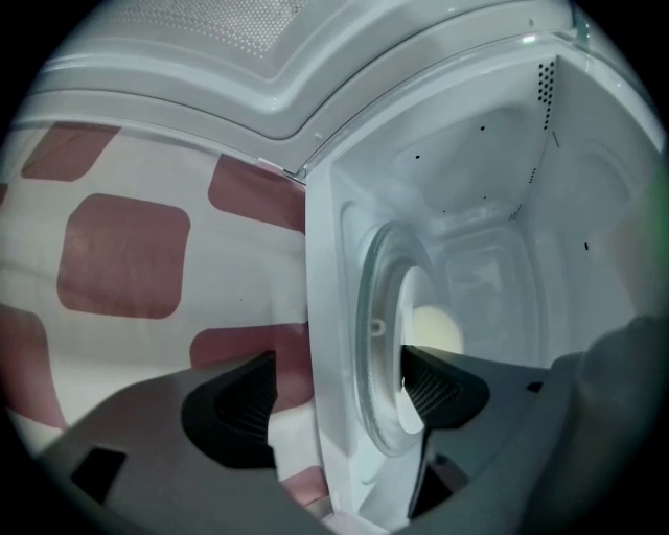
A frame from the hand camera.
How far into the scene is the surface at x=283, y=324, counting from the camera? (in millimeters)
107 millimeters

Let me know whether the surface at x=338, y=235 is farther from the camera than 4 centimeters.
yes

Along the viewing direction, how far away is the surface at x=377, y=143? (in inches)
3.4 inches

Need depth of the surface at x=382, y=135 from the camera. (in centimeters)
8.0 centimeters

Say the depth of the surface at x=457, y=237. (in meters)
0.233 meters

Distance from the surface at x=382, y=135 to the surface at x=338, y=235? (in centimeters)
7.2 centimeters

